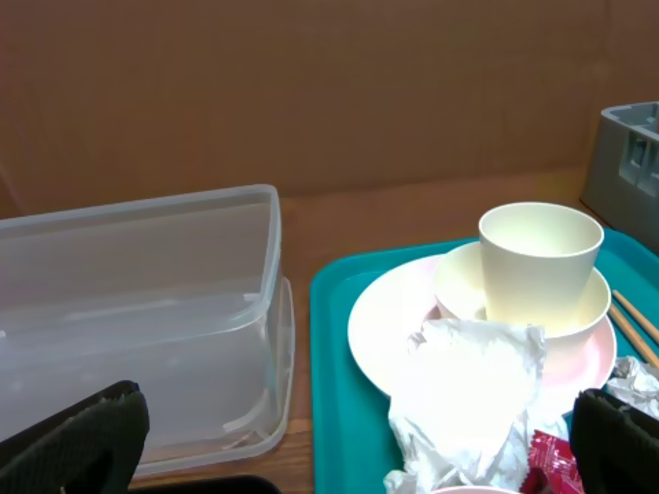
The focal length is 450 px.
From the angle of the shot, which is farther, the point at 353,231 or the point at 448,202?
the point at 448,202

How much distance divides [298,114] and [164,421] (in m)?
0.405

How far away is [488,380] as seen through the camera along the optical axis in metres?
0.244

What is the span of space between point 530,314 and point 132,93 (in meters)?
0.513

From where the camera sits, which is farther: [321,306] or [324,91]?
[324,91]

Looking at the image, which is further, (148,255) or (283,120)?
(283,120)

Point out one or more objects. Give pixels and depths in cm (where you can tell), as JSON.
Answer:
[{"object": "napkin", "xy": [471, 384], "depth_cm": 24.5}, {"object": "cup", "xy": [541, 247]}, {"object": "tub", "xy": [99, 316], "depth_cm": 42.4}]

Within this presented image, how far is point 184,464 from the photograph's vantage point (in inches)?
10.87

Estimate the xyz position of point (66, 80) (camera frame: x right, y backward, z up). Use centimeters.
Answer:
(-31.0, -54.8, 19.8)

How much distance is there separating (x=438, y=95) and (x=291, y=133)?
0.192 m

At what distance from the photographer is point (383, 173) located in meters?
0.604

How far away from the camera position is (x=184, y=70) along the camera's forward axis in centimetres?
54.0

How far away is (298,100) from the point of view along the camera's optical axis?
55.8 cm

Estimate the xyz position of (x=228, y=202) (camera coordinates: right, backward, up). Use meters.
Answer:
(-0.084, -0.382, 0.038)

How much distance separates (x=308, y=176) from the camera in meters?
0.608

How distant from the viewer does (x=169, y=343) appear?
22.9 centimetres

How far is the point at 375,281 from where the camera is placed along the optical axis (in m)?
0.375

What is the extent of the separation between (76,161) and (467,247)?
51.5cm
